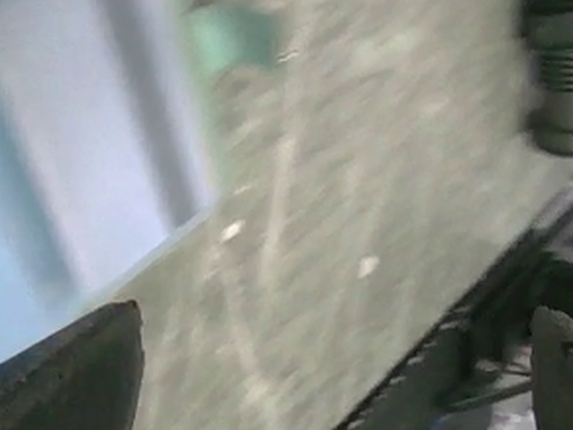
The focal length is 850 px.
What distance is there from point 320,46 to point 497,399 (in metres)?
0.306

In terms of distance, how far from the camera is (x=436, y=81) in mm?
419

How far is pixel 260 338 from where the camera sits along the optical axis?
0.346m

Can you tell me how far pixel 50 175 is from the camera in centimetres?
23.1

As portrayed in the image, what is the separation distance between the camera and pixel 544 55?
479mm

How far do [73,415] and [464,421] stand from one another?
45.7cm

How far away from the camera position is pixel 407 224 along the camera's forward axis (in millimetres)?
427

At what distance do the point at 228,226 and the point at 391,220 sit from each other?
0.123 m

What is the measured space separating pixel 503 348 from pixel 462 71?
203 mm

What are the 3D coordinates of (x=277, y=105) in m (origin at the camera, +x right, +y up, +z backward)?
(-0.002, 0.041, -0.322)

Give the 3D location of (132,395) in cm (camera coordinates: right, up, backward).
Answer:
(-2.6, -3.2, -15.0)

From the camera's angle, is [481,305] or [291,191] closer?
[291,191]

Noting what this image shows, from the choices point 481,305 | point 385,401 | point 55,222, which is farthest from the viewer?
point 481,305

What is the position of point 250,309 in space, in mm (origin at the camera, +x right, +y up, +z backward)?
(-13, -37, -336)

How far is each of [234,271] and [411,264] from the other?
14.4cm

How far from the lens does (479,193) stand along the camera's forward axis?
0.493 metres

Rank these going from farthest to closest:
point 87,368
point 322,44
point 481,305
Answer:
point 481,305
point 322,44
point 87,368

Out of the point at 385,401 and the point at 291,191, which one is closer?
the point at 291,191

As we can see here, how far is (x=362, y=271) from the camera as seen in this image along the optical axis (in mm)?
401

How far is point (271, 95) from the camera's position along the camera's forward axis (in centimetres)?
31.8

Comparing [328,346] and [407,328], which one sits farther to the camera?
[407,328]

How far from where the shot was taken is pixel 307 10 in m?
0.324

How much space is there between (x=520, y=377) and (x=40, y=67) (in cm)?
44.1
